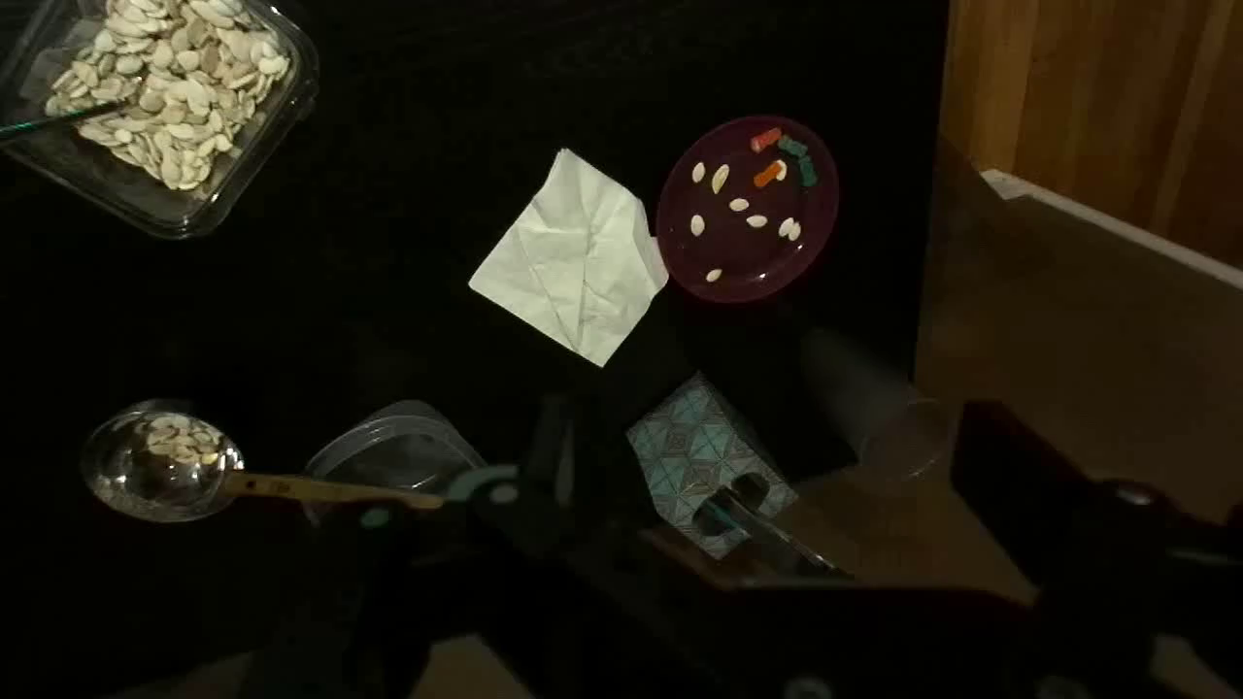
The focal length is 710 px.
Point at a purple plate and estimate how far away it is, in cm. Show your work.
Position in the image: (757, 258)
Opposite edges: (702, 298), (791, 120)
Span in pixels = √((791 − 702)² + (298 − 120)²) = 199 px
Real span ≈ 18.7 cm
Depth = focal length × real span ÷ span in pixels = 710 × 18.7 ÷ 199 = 66.7 cm
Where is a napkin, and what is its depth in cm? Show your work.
Position in the image: (571, 273)
Opposite edges: (535, 327), (629, 192)
Span in pixels = √((629 − 535)² + (327 − 192)²) = 165 px
Real span ≈ 16.0 cm
Depth = focal length × real span ÷ span in pixels = 710 × 16.0 ÷ 165 = 68.8 cm
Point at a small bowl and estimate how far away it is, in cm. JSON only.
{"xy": [175, 215], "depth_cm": 52.7}
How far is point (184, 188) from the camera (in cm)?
54.2
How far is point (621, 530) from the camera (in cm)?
9.8
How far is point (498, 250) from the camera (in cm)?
65.7
